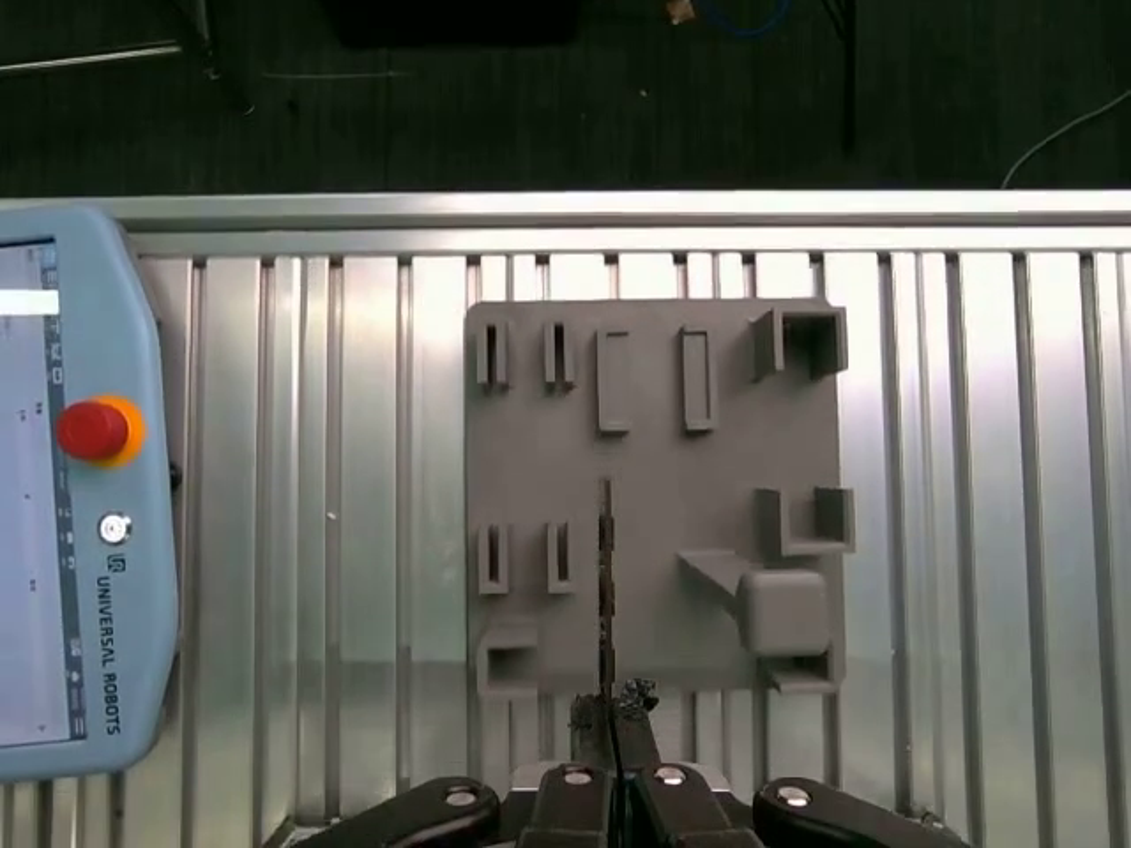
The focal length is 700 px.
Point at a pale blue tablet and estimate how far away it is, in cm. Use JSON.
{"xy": [71, 599], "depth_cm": 35.6}
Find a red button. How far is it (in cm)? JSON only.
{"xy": [92, 428], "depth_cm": 33.7}
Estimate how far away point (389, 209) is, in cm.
40.0
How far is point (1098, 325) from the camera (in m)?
0.404
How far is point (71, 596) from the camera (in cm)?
35.6
